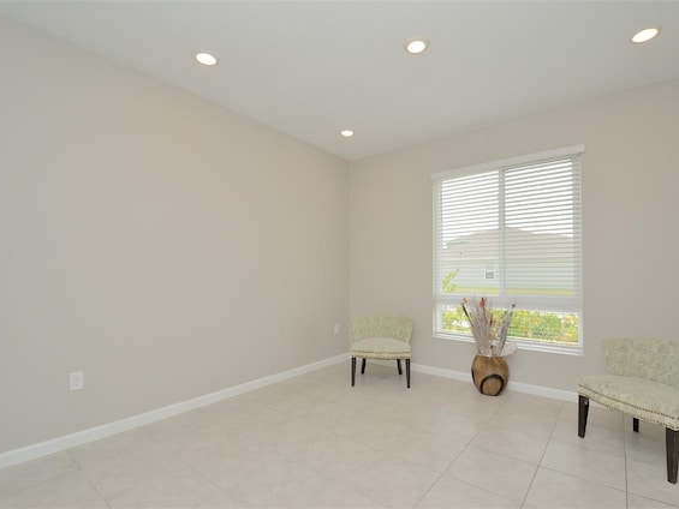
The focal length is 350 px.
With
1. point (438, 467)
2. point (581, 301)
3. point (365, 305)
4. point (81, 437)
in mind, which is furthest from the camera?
point (365, 305)

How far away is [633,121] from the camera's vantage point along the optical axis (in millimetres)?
2813

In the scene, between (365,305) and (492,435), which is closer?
(492,435)

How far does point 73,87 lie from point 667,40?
4.07m

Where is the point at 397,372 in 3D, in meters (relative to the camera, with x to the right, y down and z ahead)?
(0.70, 1.41, 4.08)

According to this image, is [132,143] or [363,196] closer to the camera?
[132,143]

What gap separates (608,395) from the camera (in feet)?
7.16

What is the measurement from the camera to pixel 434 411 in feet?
9.60

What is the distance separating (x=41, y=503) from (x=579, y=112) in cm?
471

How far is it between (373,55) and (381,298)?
2.84m

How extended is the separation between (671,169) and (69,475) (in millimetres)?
4707

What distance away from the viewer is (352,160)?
15.9ft

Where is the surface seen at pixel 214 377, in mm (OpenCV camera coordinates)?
(-1146, 1139, 3256)

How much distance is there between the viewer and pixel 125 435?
2588 millimetres

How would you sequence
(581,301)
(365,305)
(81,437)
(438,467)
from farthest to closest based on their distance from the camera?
(365,305) > (581,301) > (81,437) > (438,467)

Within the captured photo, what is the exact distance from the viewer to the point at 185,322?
3.07 m

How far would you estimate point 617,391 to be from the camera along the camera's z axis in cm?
214

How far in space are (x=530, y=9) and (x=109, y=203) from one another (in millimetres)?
3094

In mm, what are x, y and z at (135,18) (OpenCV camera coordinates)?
(-1271, -1478, 2225)

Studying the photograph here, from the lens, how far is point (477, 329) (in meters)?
3.38

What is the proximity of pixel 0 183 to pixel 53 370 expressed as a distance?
1225 mm

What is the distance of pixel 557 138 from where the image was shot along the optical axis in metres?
3.19

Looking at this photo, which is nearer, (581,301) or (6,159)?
(6,159)
